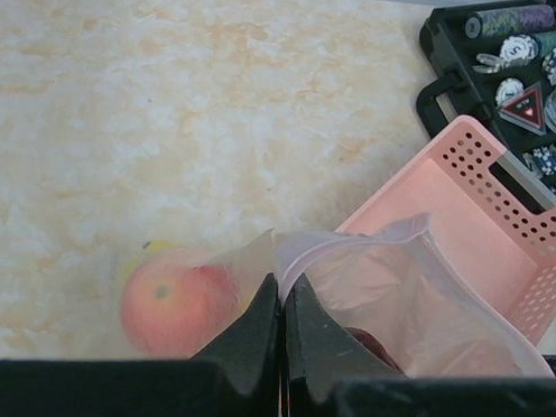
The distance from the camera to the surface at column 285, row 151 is fifty-seven centimetres.
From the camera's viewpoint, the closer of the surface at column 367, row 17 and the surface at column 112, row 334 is the surface at column 112, row 334.
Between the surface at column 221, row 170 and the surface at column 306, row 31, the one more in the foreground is the surface at column 221, row 170.
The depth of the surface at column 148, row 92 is fifty-six centimetres.
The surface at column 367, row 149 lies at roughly sixty centimetres from the camera.
